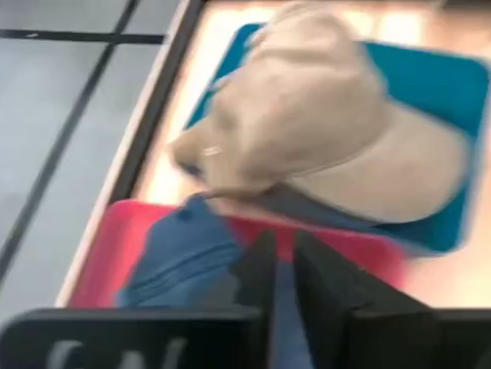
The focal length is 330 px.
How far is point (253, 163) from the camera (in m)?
0.24
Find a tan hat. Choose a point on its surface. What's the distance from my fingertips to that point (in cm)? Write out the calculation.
Where the fingertips would meet: at (285, 245), depth: about 11.0 cm
Tan hat: at (305, 128), depth: about 23.1 cm
Forward = object depth - fingertip depth = 23.1 - 11.0 = 12.1 cm
Right of the fingertips: about 2.5 cm
Down from the fingertips: about -6.0 cm
Distance = sqrt(forward^2 + right^2 + down^2) = sqrt(12.1^2 + 2.5^2 + (-6.0)^2) = 13.7 cm
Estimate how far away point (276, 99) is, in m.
0.22
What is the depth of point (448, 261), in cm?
29.0
